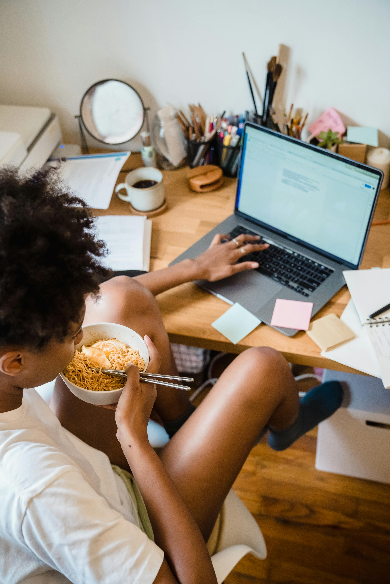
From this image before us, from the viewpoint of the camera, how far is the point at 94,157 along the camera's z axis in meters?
1.41

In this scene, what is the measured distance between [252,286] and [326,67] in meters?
0.66

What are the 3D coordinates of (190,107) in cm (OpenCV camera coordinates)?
(-1, -58, 131)

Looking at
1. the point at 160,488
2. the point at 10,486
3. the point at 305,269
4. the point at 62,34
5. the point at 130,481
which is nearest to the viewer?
the point at 10,486

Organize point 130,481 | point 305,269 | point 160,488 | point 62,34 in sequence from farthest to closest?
point 62,34, point 305,269, point 130,481, point 160,488

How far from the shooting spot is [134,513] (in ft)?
2.53

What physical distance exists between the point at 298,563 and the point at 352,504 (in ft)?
0.79

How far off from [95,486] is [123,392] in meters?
0.16

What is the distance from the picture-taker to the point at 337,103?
48.5 inches

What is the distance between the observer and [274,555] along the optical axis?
1.20m

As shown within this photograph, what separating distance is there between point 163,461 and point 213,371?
827 mm

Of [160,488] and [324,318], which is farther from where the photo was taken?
[324,318]

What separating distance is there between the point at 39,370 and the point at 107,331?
178 millimetres

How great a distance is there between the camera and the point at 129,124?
142 centimetres

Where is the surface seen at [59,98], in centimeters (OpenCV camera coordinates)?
(-47, -67, 145)

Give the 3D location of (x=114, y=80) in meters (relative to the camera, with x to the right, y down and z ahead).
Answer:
(-0.26, -0.68, 1.34)

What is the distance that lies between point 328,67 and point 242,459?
3.45 feet

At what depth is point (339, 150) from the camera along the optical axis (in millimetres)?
1218

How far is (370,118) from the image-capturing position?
1.23 metres

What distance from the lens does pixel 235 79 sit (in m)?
1.28

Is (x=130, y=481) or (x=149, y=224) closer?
(x=130, y=481)

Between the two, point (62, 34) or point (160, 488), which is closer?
point (160, 488)

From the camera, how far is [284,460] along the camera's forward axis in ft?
4.51
